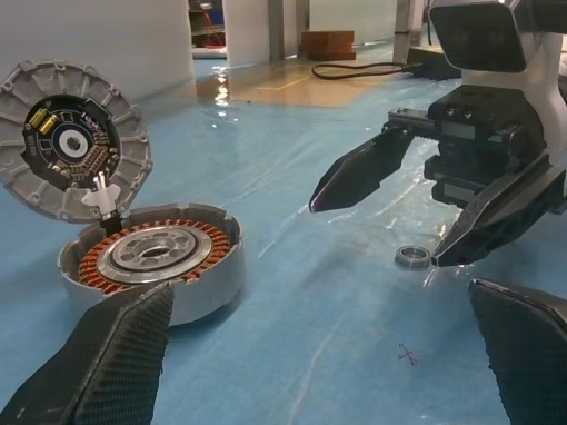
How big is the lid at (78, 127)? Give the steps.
Actual size ≈ 8.3 cm
Edges: (18, 199), (114, 86)
Size in the image = √((114 - 18)² + (199 - 86)²) = 148 px
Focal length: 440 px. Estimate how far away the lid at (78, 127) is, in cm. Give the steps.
Distance from the camera = focal length · actual size / size in the image = 440 · 8.3 / 148 = 24.7 cm
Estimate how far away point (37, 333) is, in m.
0.24
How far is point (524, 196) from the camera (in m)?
0.19
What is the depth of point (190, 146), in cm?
52.3
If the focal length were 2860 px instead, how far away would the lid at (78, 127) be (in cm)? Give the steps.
Distance from the camera = focal length · actual size / size in the image = 2860 · 8.3 / 148 = 160.4 cm
